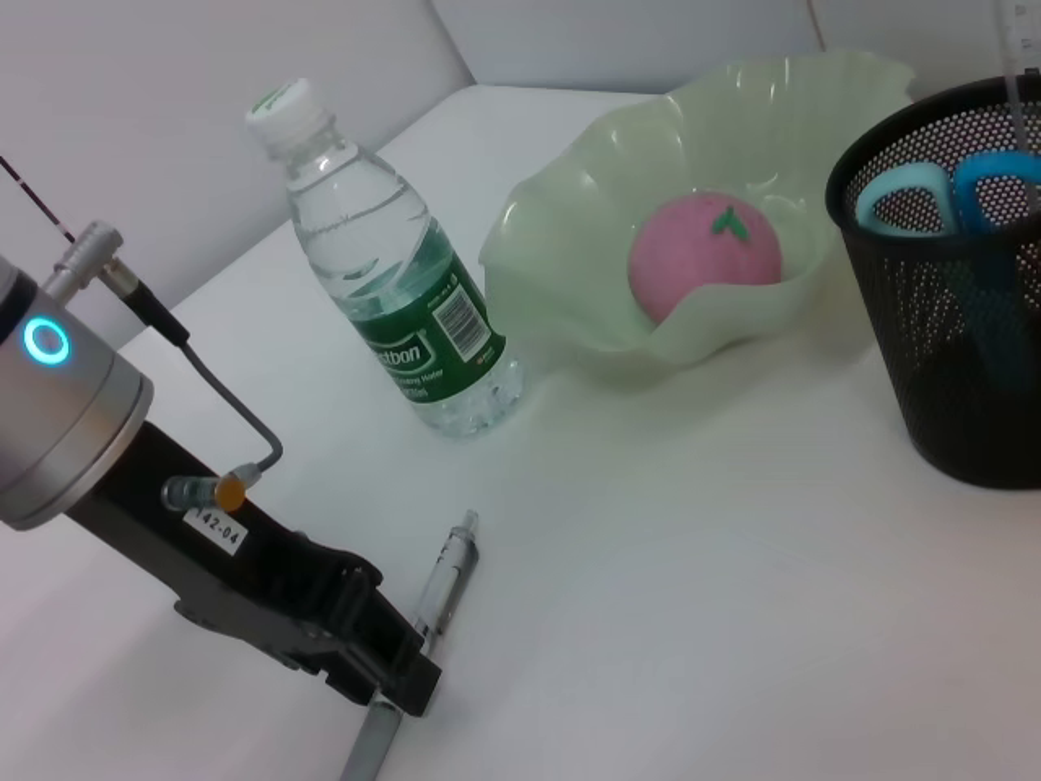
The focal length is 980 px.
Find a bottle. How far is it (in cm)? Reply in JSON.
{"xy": [384, 261], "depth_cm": 42.3}
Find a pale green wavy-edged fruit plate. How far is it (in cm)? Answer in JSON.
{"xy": [757, 130], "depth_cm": 51.4}
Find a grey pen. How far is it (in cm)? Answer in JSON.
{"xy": [457, 560], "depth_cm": 40.7}
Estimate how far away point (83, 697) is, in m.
0.471
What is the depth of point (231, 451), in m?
0.585
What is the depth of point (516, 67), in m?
0.815
